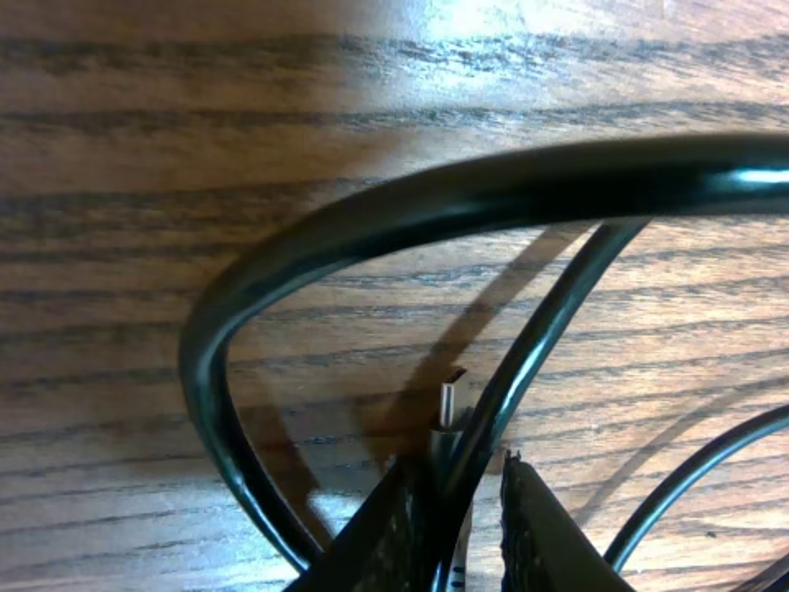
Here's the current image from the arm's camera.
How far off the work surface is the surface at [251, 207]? about 0.0 in
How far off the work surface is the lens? about 3.0 in
